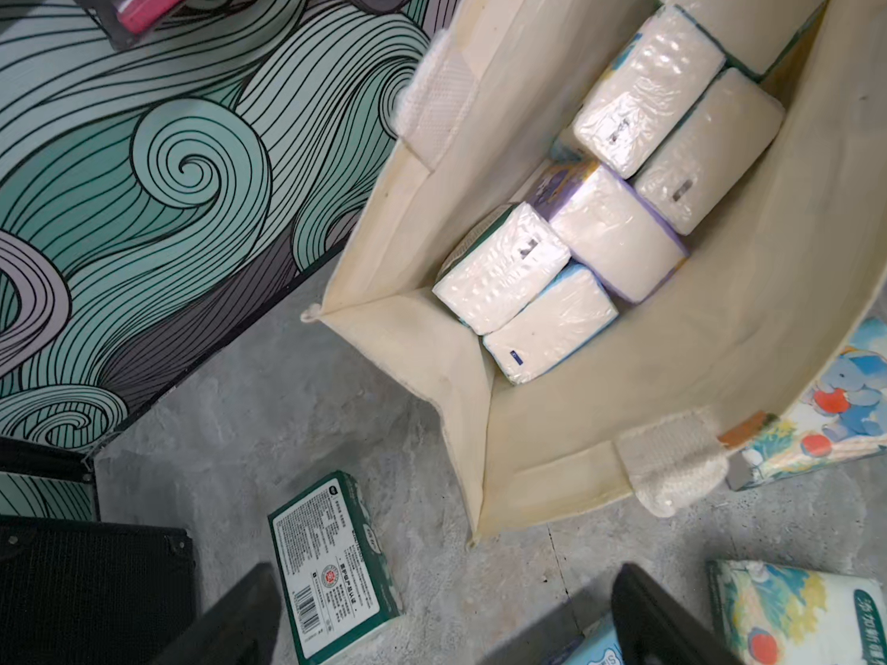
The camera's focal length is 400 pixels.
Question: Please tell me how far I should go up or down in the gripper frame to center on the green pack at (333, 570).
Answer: 250 mm down.

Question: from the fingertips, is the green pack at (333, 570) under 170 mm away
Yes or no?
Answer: No.

